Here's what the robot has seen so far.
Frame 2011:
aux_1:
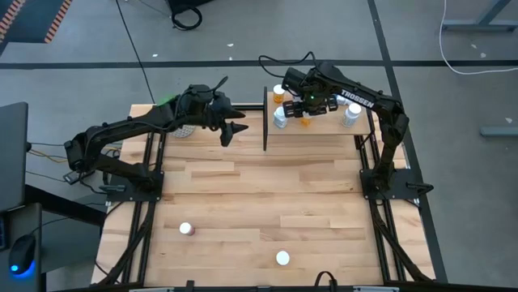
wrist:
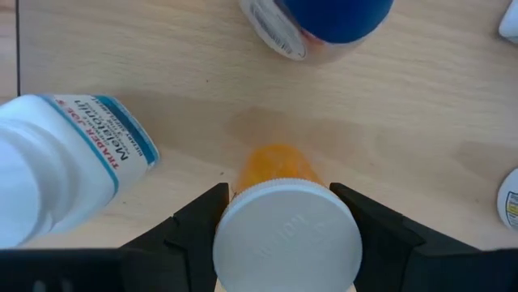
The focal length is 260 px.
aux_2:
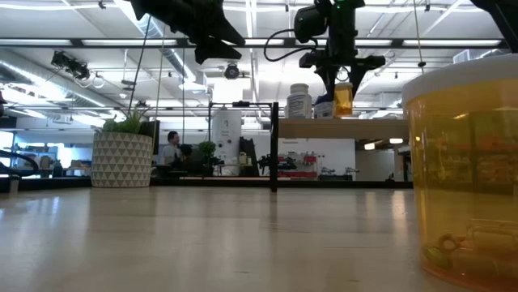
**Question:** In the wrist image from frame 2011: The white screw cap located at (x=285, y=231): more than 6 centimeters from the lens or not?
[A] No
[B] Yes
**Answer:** B

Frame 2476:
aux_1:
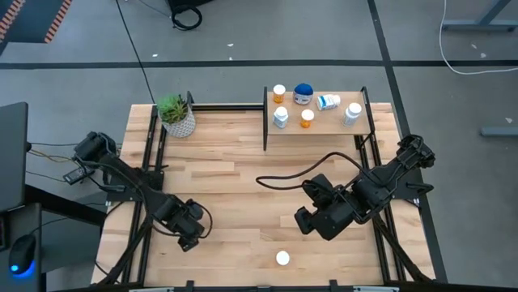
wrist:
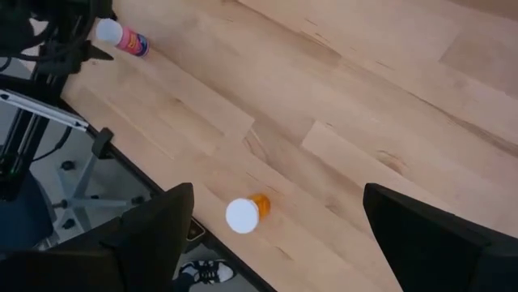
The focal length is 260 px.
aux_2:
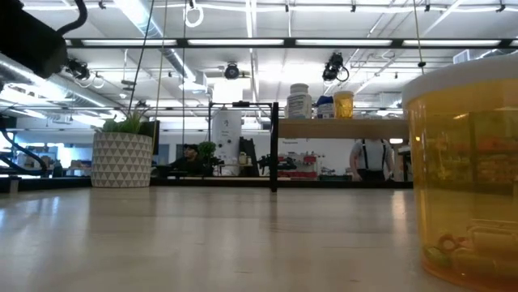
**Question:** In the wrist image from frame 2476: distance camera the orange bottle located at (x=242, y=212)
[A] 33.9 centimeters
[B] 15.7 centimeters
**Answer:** A

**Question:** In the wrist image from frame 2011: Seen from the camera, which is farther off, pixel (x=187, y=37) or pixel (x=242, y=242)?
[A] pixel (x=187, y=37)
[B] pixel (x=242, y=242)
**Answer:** A

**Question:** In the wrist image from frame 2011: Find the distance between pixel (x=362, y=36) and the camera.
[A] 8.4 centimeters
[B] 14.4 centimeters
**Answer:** A

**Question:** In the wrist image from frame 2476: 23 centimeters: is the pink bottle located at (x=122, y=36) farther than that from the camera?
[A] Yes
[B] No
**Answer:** A

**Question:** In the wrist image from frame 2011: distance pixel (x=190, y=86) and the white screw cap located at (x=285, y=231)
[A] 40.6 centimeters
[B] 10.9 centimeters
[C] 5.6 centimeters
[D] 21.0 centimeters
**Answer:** B

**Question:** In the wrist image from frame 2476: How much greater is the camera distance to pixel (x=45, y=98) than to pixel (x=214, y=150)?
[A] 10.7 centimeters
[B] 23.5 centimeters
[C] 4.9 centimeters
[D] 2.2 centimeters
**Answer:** A

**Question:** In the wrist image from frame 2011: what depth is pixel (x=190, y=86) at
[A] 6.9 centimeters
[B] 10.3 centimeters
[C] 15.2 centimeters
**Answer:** C

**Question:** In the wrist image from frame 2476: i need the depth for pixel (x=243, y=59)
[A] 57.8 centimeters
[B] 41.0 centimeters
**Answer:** B

